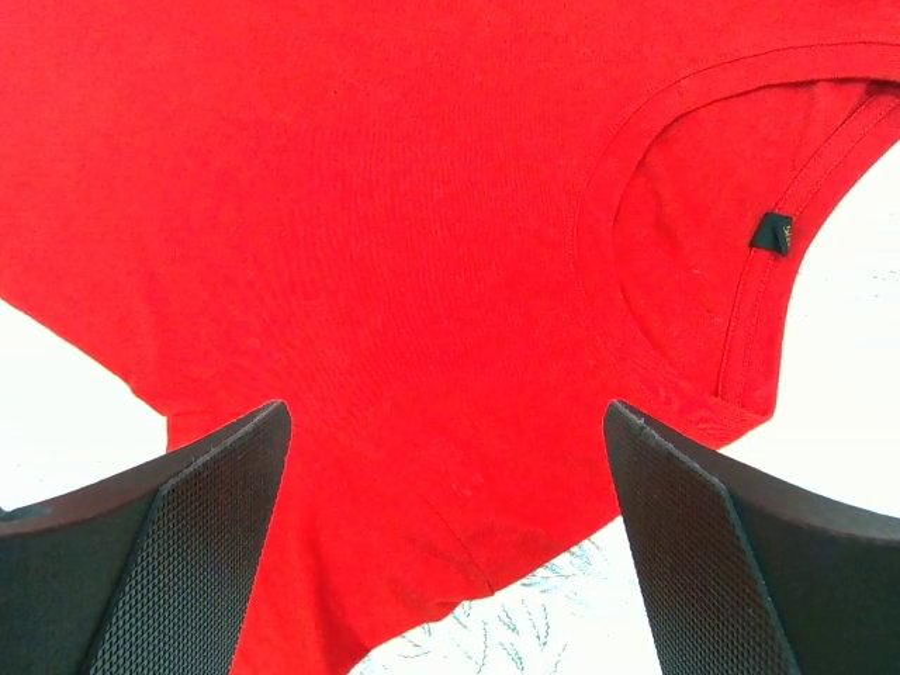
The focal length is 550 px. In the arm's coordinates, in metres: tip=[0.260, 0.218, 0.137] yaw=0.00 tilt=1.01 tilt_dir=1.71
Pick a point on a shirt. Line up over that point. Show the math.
Shirt: pixel (422, 213)
Where the gripper would land: (505, 412)
Gap right in the image ≈ -0.040 m
Gap up in the image ≈ 0.100 m
Image right, in the arm's axes = (cos(yaw), sin(yaw)) = (cos(0.00), sin(0.00)) = (1.000, 0.000)
Image up, in the arm's axes = (-sin(yaw), cos(yaw)) = (0.000, 1.000)
Move = gap right × image right + gap up × image up = -0.040 × (1.000, 0.000) + 0.100 × (0.000, 1.000) = (-0.040, 0.100) m
Target = tip + move = (0.260, 0.218) + (-0.040, 0.100) = (0.220, 0.318) m
Distance to move = √((-0.040)² + 0.100²) = 0.108 m
Lined up before moving (within 0.02 m)? 0.108 ≥ 0.02, so no
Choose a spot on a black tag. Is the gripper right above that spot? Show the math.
Black tag: pixel (769, 232)
Where the gripper would land: (505, 412)
Gap right in the image ≈ 0.117 m
Gap up in the image ≈ 0.076 m
Image right, in the arm's axes = (cos(yaw), sin(yaw)) = (cos(0.00), sin(0.00)) = (1.000, 0.000)
Image up, in the arm's axes = (-sin(yaw), cos(yaw)) = (0.000, 1.000)
Move = gap right × image right + gap up × image up = 0.117 × (1.000, 0.000) + 0.076 × (0.000, 1.000) = (0.117, 0.076) m
Target = tip + move = (0.260, 0.218) + (0.117, 0.076) = (0.377, 0.294) m
Distance to move = √(0.117² + 0.076²) = 0.140 m
Lined up (within 0.02 m)? 0.140 ≥ 0.02, so no
